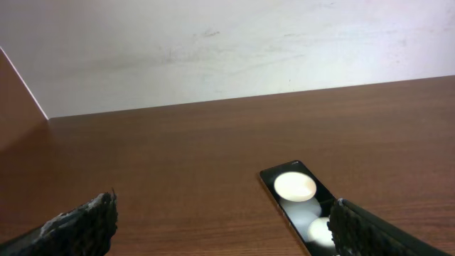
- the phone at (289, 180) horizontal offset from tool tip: Right: 9 centimeters
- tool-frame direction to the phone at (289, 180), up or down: Down
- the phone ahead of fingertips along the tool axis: 20 centimeters
